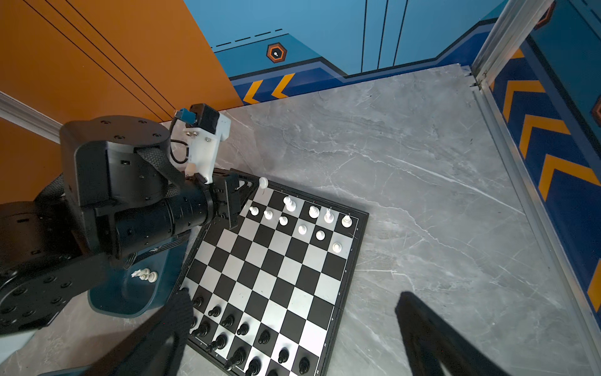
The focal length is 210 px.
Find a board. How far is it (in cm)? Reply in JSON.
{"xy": [274, 276], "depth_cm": 38.4}
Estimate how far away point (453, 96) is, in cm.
45.4
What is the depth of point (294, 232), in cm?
40.4
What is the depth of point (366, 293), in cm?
36.0
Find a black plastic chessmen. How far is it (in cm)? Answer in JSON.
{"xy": [282, 358], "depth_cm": 32.4}
